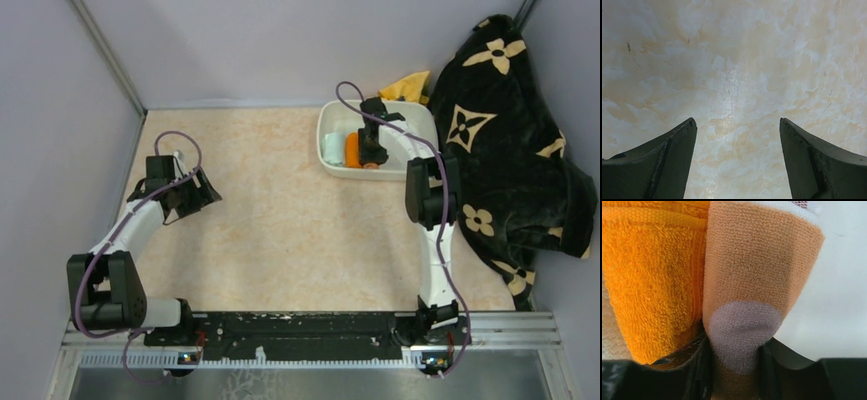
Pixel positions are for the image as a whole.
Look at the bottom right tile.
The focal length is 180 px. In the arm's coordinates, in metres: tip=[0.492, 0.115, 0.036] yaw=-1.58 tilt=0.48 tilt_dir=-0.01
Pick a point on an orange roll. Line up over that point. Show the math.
Orange roll: pixel (648, 275)
Where the gripper would land: (736, 326)
Offset right in the picture ≈ -0.040 m
Offset up in the picture ≈ 0.055 m
Picture right, in the arm's axes = (cos(yaw), sin(yaw)) = (cos(-1.58), sin(-1.58)) = (-0.009, -1.000)
Picture up, in the arm's axes = (-sin(yaw), cos(yaw)) = (1.000, -0.009)
Move = offset right × picture right + offset up × picture up = -0.040 × (-0.009, -1.000) + 0.055 × (1.000, -0.009) = (0.055, 0.040) m
Goal = tip + move = (0.492, 0.115) + (0.055, 0.040) = (0.547, 0.155) m
Length of the move = √(0.055² + 0.040²) = 0.068 m
Lined up before the move (within 0.02 m)? 0.068 ≥ 0.02, so no
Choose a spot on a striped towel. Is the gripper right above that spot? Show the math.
Striped towel: pixel (756, 263)
Where the gripper would land: (736, 326)
Offset right in the picture ≈ 0.010 m
Offset up in the picture ≈ 0.060 m
Picture right, in the arm's axes = (cos(yaw), sin(yaw)) = (cos(-1.58), sin(-1.58)) = (-0.009, -1.000)
Picture up, in the arm's axes = (-sin(yaw), cos(yaw)) = (1.000, -0.009)
Move = offset right × picture right + offset up × picture up = 0.010 × (-0.009, -1.000) + 0.060 × (1.000, -0.009) = (0.060, -0.011) m
Goal = tip + move = (0.492, 0.115) + (0.060, -0.011) = (0.552, 0.104) m
Length of the move = √(0.060² + (-0.011)²) = 0.061 m
Lined up (within 0.02 m)? 0.061 ≥ 0.02, so no
